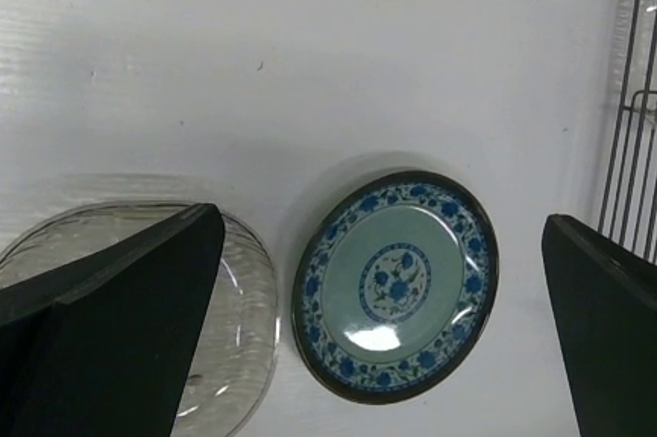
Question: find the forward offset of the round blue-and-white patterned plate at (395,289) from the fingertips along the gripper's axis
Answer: 9.7 centimeters

